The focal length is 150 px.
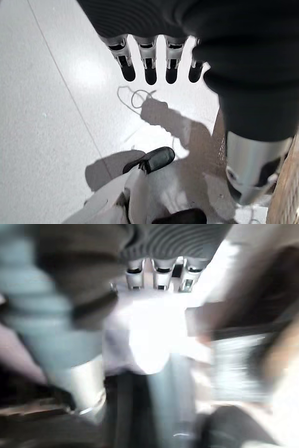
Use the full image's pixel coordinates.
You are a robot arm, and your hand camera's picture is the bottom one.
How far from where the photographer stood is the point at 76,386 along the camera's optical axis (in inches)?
2.77

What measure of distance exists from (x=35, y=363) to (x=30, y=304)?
0.029m

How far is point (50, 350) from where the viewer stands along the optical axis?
6.0 cm

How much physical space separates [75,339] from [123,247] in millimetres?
42

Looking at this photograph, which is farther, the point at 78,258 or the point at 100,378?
the point at 100,378

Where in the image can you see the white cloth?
(143, 338)

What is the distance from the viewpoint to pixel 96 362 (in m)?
0.073

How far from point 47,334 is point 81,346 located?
1.3cm

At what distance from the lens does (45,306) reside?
1.98 inches

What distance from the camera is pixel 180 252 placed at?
0.077 meters

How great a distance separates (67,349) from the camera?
2.41 inches

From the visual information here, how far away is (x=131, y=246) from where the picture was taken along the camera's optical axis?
6.8 cm

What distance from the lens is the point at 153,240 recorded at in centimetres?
6.8

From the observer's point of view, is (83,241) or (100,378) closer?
(83,241)

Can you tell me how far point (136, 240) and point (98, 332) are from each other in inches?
1.64

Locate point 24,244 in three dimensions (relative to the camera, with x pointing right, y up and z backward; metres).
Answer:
(-0.033, 0.024, -0.040)

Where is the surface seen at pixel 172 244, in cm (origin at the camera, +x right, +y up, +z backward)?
(1.0, 4.1, -7.2)
